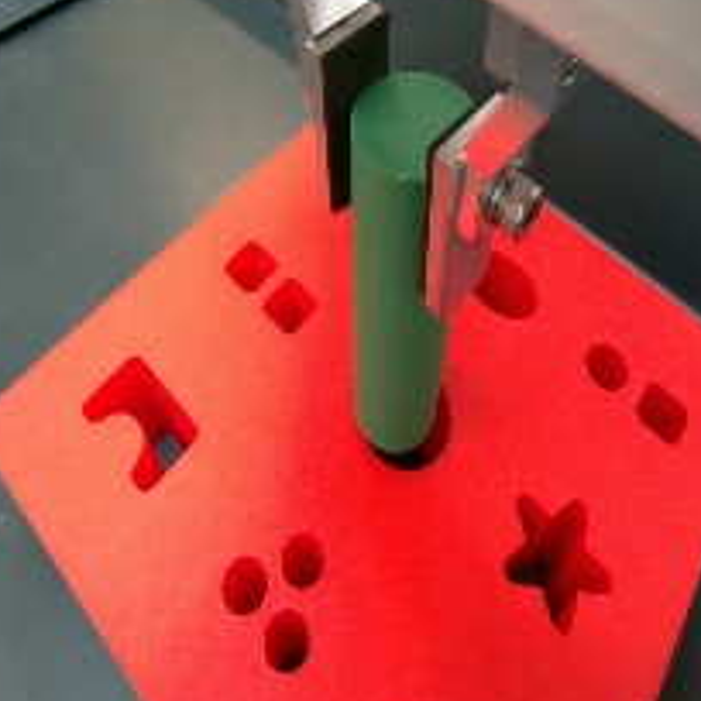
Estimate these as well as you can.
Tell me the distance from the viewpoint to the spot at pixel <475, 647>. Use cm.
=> Around 17.3 centimeters.
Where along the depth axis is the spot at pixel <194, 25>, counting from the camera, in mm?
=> Around 409 millimeters.
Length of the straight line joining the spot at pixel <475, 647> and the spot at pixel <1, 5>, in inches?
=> Around 17.7 inches.
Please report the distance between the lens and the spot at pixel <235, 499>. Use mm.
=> Around 194 millimeters.
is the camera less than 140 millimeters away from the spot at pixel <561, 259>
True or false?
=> False.
